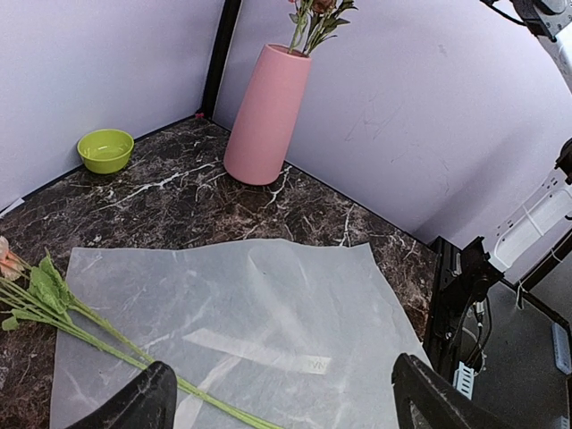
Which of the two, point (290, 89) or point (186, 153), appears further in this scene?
point (186, 153)

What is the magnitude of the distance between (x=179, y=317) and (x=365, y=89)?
587 mm

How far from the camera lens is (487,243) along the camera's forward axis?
437mm

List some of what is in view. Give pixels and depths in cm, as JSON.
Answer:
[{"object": "ribbon strip", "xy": [259, 351], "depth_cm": 37.4}]

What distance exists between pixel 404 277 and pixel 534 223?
27.4cm

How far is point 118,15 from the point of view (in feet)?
1.366

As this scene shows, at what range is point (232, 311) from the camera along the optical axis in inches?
15.93

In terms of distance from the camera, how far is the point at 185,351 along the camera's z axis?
34.6 cm

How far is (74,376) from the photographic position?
0.271m

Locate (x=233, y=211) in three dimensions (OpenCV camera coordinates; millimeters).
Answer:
(-82, -8, 559)

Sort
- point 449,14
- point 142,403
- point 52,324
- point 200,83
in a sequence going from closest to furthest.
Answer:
point 142,403
point 52,324
point 449,14
point 200,83

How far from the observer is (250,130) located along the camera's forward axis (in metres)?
0.544

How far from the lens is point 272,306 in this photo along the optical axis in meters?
0.419

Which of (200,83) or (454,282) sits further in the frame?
(200,83)

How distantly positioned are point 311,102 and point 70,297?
2.106 feet

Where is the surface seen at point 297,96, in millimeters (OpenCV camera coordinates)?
(33, -211, 513)

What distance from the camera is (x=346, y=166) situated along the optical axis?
2.450ft

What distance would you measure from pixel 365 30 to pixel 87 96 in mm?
578
